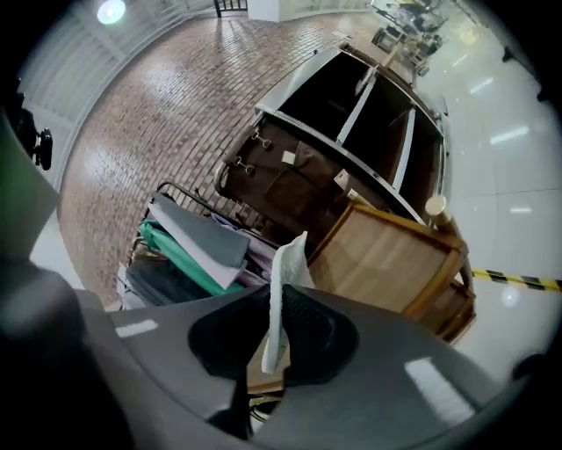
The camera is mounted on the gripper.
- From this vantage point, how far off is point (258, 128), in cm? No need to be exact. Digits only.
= 39
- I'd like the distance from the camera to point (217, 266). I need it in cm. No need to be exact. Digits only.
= 42
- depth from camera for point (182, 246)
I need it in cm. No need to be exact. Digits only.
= 43
